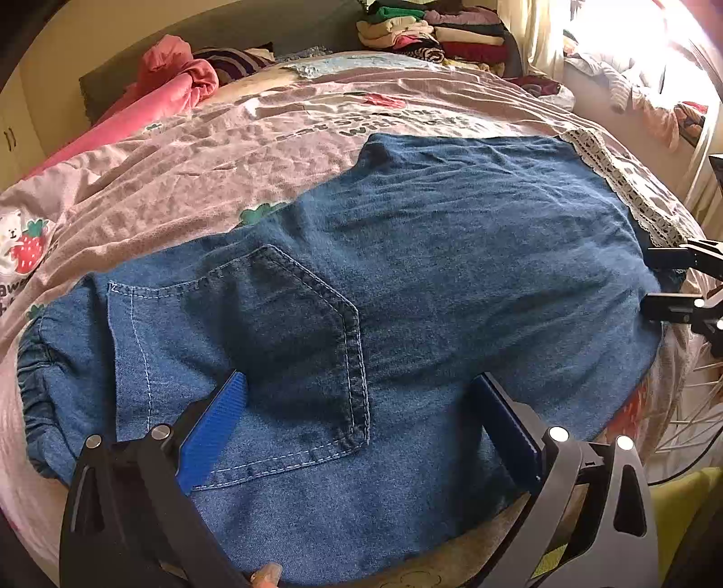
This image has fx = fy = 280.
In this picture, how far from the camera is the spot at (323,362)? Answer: approx. 10.0 cm
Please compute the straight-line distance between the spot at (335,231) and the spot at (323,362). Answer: approx. 6.7 cm
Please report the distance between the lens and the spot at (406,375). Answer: approx. 9.8 cm
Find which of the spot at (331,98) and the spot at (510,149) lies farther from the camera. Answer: the spot at (331,98)
